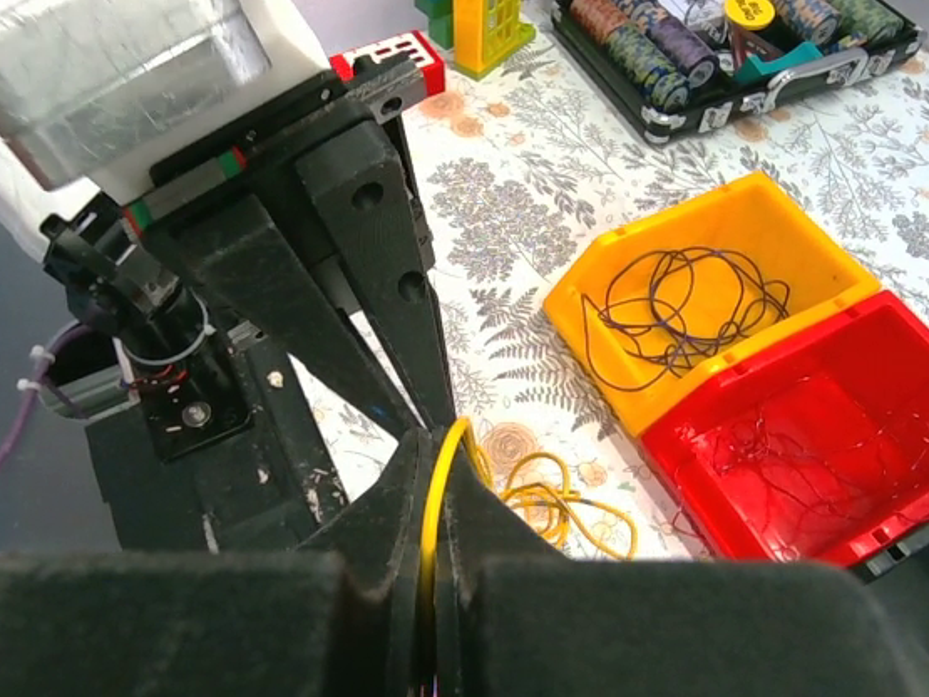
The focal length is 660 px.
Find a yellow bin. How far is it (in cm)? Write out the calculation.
Pixel: (747, 216)
Endpoints: (579, 360), (811, 220)
Apparent span = sqrt((811 - 579)**2 + (360 - 220)**2) = 271 px
Real span ~ 18.5 cm
Depth = focal length * real span / apparent span = 660 * 18.5 / 271 = 45.1 cm
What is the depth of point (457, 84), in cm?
65.5
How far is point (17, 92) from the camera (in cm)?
9.4
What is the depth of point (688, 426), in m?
0.413
